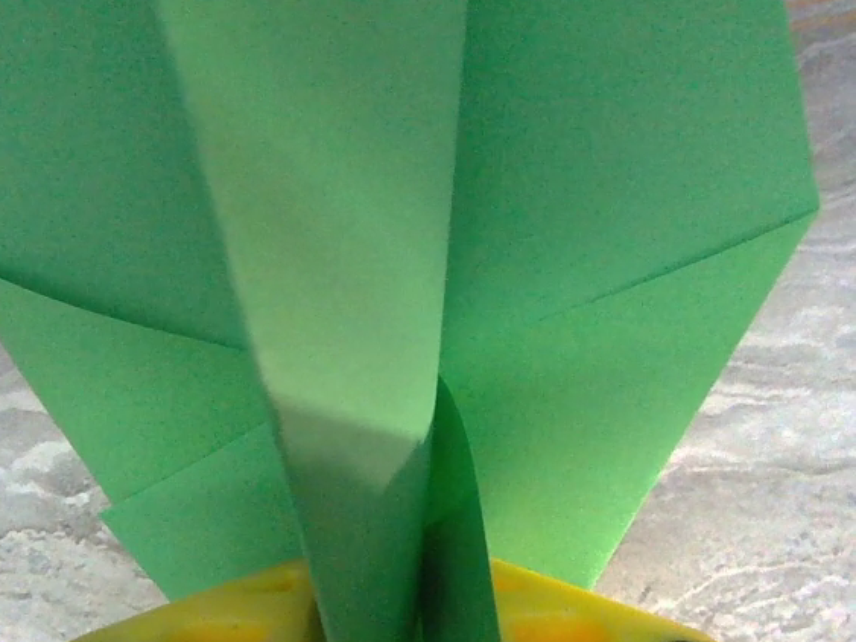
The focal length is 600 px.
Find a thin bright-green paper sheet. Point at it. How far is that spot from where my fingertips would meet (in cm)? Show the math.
Where the fingertips would meet: pixel (385, 586), depth ≈ 9.3 cm
Thin bright-green paper sheet: pixel (172, 254), depth ≈ 7.9 cm
Forward = object depth − fingertip depth = 7.9 − 9.3 = -1.4 cm
Right of the fingertips ≈ -2.9 cm
Down from the fingertips ≈ -4.9 cm
Straight-line distance = √(forward² + right² + down²) = √((-1.4)² + (-2.9)² + (-4.9)²) = 5.9 cm
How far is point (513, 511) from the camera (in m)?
0.09
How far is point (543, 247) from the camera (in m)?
0.08
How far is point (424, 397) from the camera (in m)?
0.07
